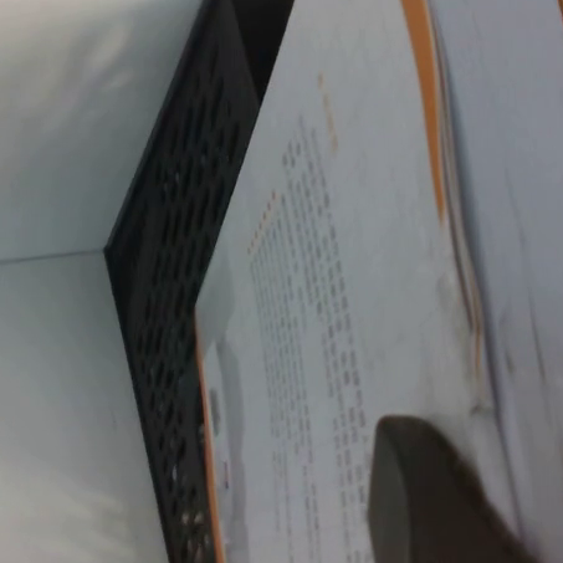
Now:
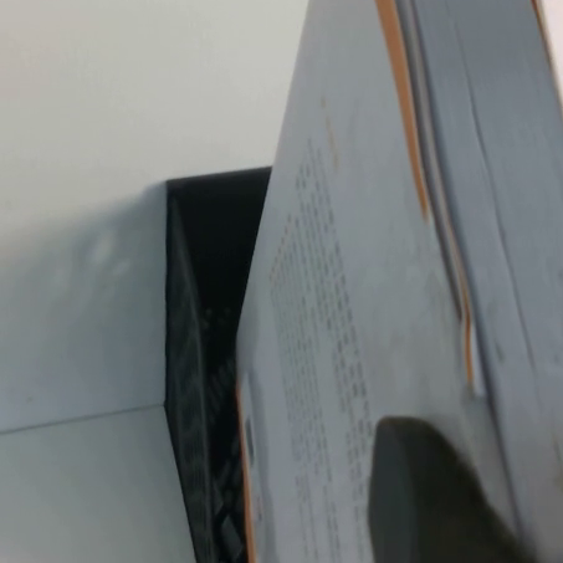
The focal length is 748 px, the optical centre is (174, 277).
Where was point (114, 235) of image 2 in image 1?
[128, 33]
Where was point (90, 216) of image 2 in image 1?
[107, 2]
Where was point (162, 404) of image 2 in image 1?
[102, 250]
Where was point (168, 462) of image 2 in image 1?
[108, 313]
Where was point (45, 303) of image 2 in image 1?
[13, 116]
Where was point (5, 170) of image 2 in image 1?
out of view
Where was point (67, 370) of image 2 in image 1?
[12, 203]
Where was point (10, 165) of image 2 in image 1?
out of view
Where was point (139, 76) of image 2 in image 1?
out of view
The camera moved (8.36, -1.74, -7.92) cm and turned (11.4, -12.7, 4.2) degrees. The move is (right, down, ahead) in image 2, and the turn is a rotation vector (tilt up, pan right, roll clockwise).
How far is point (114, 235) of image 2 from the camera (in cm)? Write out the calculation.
Same point in image 1: (128, 33)
Lens distortion: small
Without the rotation = (128, 33) rotated by (-11.4, 12.7, -4.2) degrees = (282, 186)
Parallax in x = 282 − 114 = 168 px
Pixels from centre = 282 − 174 = 108 px
Depth = (focal length × move right − pixels from centre × move ahead) ÷ parallax = (748 × 8.36 − 108 × (-7.92)) ÷ 168 = (6253.28 − (-855.36)) ÷ 168 = 7108.64 ÷ 168 = 42.3 cm
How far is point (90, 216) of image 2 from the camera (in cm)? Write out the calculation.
Same point in image 1: (107, 2)
Lens distortion: small
Without the rotation = (107, 2) rotated by (-11.4, 12.7, -4.2) degrees = (259, 161)
Parallax in x = 259 − 90 = 169 px
Pixels from centre = 259 − 174 = 85 px
Depth = (focal length × move right − pixels from centre × move ahead) ÷ parallax = (748 × 8.36 − 85 × (-7.92)) ÷ 169 = (6253.28 − (-673.2)) ÷ 169 = 6926.48 ÷ 169 = 41.0 cm
